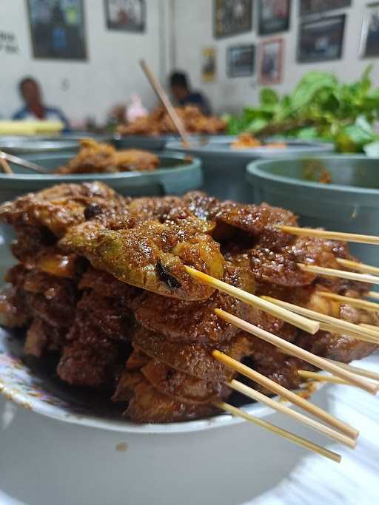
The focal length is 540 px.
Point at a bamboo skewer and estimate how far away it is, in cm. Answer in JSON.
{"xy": [286, 393], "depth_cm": 26.0}
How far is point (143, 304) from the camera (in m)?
0.292
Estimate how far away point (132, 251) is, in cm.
28.1
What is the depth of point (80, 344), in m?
0.313
